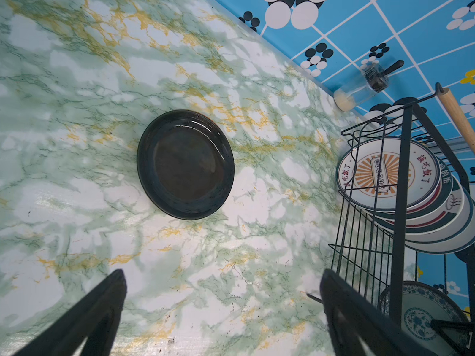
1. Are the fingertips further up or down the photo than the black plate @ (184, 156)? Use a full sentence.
The fingertips are further down in the photo.
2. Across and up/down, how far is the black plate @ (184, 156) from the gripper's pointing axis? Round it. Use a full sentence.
The sideways and vertical offset from the gripper's axis to the black plate @ (184, 156) is 5 centimeters left and 4 centimeters down.
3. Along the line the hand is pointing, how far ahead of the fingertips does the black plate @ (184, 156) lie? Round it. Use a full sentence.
Ignoring sideways offset, the black plate @ (184, 156) is ahead of the fingertips along the gripper's axis by 22 centimeters.
